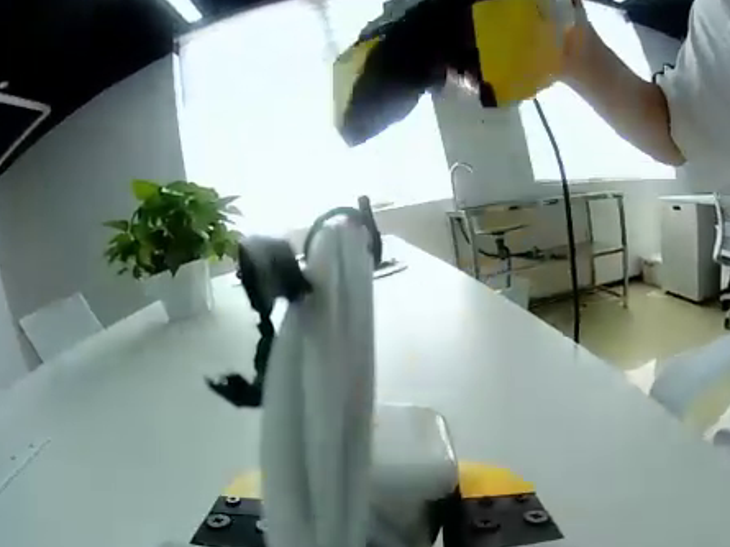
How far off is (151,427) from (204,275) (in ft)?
1.924

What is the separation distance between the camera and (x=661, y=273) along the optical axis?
2096 mm

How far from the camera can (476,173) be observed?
2227 millimetres

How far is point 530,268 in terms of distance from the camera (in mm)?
2198

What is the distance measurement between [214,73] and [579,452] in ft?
9.079

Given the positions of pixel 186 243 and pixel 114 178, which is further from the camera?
pixel 114 178

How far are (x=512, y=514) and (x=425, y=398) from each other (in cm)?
17.2

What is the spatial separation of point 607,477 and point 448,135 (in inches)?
92.89

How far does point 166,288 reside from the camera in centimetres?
73.7

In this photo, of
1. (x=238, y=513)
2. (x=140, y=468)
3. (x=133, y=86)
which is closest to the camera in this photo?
(x=238, y=513)

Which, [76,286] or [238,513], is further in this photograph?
[76,286]

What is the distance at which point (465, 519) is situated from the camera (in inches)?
2.53

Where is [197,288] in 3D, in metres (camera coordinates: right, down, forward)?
(-0.403, 0.029, 0.768)

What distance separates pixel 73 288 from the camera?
7.050ft

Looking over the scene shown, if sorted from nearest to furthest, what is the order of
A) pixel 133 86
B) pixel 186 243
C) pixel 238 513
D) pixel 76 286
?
1. pixel 238 513
2. pixel 186 243
3. pixel 133 86
4. pixel 76 286

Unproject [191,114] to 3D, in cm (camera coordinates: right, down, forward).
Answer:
(-125.3, -118.4, 210.8)

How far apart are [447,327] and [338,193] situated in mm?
2009

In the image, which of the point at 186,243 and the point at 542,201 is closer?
the point at 186,243

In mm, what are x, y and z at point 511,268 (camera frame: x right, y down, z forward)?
(968, -45, 2164)

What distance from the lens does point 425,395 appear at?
0.784 feet

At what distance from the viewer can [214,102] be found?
210.5 cm

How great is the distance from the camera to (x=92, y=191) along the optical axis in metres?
2.054

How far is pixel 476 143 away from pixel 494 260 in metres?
0.816
